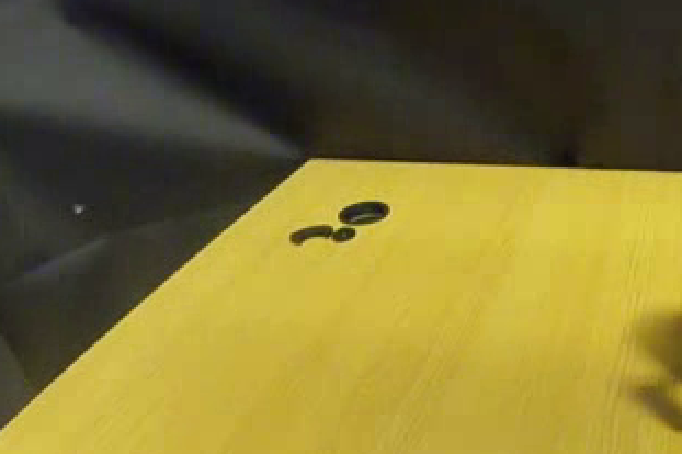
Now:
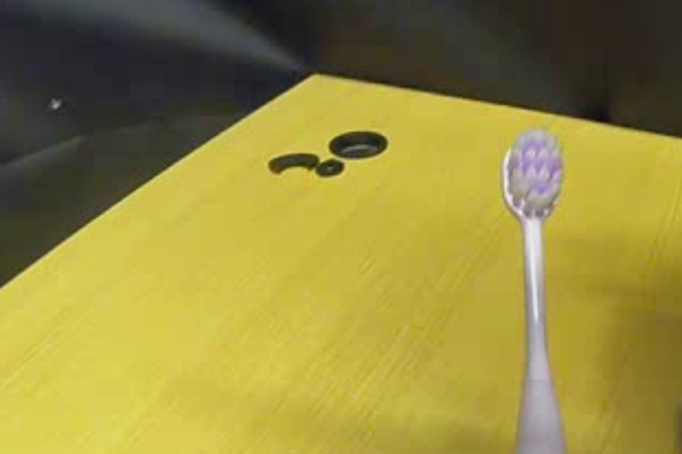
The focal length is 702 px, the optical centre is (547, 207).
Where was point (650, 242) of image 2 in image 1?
[628, 256]
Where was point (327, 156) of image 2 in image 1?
[339, 225]
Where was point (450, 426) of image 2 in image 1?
[489, 411]
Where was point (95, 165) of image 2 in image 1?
[122, 257]
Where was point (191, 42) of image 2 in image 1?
[198, 140]
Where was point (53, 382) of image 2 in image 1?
[139, 423]
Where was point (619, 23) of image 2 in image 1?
[571, 78]
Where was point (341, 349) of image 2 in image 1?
[386, 367]
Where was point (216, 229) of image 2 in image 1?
[256, 289]
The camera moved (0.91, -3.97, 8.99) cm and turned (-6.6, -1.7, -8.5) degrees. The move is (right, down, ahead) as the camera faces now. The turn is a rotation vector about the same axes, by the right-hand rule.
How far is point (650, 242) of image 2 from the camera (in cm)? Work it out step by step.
Same point in image 1: (628, 256)
Lens distortion: too large to triangulate
Depth: about 51.4 cm
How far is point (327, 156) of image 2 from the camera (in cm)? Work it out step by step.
Same point in image 1: (339, 225)
Lens distortion: too large to triangulate
Depth: about 58.5 cm
